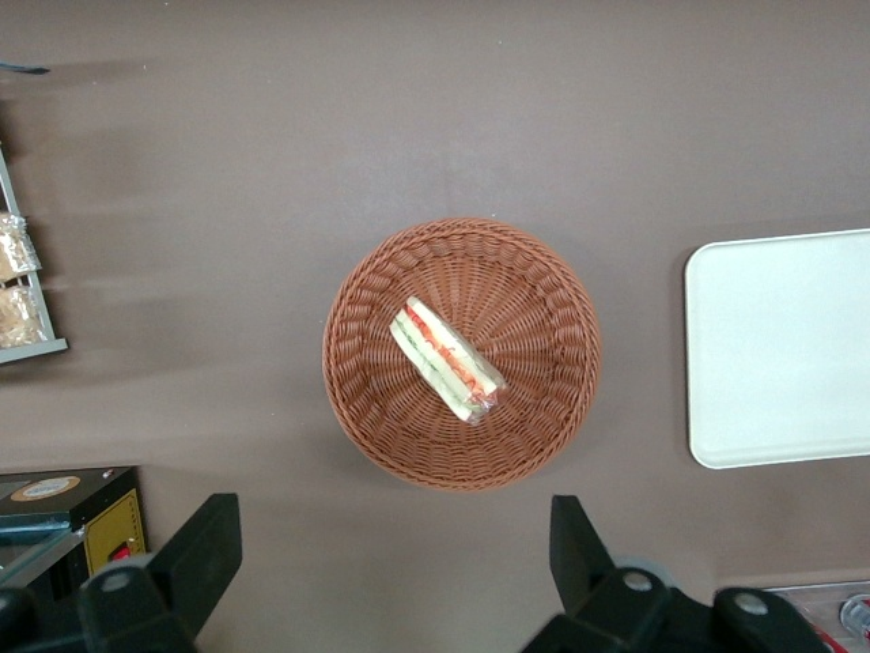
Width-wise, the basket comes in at 0.289m.
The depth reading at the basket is 0.590m.
